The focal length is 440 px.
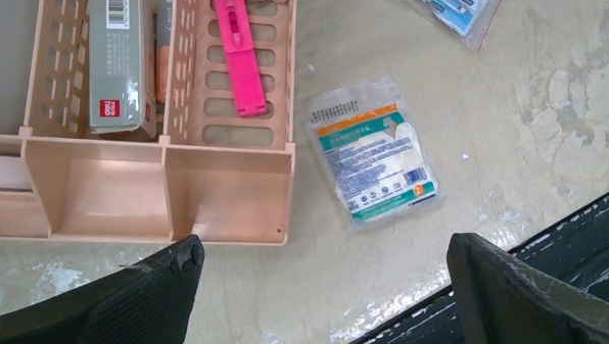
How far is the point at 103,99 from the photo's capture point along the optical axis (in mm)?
319

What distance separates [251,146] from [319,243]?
100 mm

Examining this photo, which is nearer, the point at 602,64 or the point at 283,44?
the point at 283,44

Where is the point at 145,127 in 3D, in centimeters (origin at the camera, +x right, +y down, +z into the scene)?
(-11.3, -3.2, 33.1)

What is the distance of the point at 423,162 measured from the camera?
1.269 ft

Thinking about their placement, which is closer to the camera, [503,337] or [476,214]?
[503,337]

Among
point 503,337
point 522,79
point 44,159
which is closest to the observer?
point 503,337

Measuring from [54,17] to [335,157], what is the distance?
0.22m

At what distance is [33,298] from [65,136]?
12.8cm

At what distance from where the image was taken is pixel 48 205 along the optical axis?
0.31 metres

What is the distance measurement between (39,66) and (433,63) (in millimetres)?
314

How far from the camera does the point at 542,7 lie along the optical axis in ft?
1.41

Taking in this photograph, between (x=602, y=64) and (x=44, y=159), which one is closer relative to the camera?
(x=44, y=159)

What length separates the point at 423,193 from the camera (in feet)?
1.24

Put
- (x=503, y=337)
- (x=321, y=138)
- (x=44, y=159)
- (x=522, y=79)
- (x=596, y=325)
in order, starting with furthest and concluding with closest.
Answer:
(x=522, y=79) → (x=321, y=138) → (x=44, y=159) → (x=503, y=337) → (x=596, y=325)

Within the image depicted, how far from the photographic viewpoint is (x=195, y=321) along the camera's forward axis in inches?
14.19

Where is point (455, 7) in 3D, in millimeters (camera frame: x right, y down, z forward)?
(145, -158, 405)

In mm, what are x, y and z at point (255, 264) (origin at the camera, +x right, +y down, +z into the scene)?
(-39, 77, 370)

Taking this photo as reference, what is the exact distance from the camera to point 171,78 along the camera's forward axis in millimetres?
297

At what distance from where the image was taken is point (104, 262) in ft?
1.19

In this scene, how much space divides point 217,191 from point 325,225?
3.72 inches

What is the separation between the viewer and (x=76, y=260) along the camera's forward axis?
0.36 meters

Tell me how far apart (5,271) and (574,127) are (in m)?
0.51
